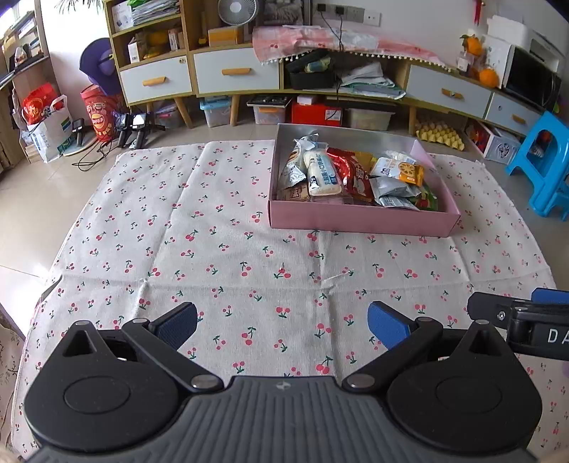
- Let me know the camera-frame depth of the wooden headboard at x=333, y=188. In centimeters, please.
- There isn't a wooden headboard in this view.
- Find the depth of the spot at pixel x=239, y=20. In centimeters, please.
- The z-distance from the camera to the spot at pixel x=239, y=20 is 82.4 cm.
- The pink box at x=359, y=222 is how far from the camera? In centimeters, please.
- The range from the camera to the pink box at x=359, y=222 is 30.5 cm.
